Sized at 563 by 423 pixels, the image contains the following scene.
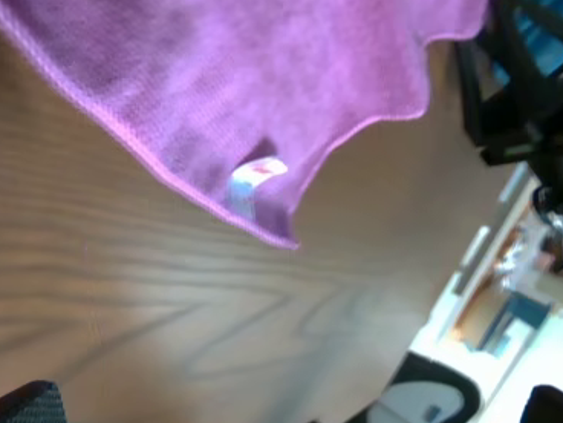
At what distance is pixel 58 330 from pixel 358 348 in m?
0.478

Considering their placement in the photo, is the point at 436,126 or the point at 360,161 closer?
the point at 360,161

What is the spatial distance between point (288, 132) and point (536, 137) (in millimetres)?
164

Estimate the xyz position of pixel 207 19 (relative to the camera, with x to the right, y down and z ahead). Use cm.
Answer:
(-2.6, -6.8, 17.8)

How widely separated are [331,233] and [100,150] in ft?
0.724

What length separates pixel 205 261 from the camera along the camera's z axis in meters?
0.257

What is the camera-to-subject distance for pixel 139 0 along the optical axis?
15.5 centimetres

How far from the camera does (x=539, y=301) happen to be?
1641 mm

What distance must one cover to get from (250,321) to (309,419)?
323 mm

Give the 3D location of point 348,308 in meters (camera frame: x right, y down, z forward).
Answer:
(0.067, 0.098, 0.494)

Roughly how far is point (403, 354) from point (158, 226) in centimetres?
80.0

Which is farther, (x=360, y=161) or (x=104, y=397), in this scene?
(x=360, y=161)

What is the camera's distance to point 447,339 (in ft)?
4.064

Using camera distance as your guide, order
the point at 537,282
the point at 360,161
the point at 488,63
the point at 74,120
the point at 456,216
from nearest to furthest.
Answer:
1. the point at 74,120
2. the point at 360,161
3. the point at 488,63
4. the point at 456,216
5. the point at 537,282

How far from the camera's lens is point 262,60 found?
0.691ft

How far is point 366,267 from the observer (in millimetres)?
474

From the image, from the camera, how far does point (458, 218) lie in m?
0.693

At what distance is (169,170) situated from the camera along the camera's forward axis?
0.183m

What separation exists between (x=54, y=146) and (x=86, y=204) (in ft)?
0.090

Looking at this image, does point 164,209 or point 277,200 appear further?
point 277,200

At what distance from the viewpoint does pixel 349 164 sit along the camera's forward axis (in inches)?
13.17

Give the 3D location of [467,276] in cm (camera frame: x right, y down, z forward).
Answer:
(42.3, 14.8, 111.9)

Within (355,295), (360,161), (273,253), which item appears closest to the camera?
(273,253)
